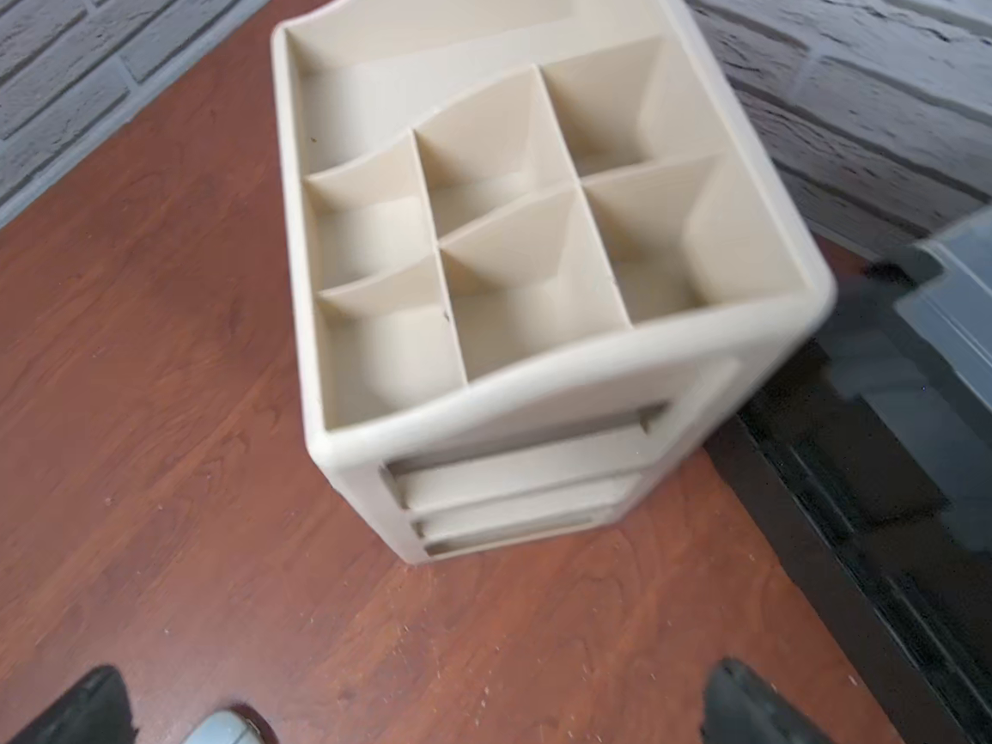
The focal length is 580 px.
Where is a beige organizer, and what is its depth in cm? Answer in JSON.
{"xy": [559, 268], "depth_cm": 23.5}
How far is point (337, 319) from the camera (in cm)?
23.1
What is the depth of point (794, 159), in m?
0.455
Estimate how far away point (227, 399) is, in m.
0.482
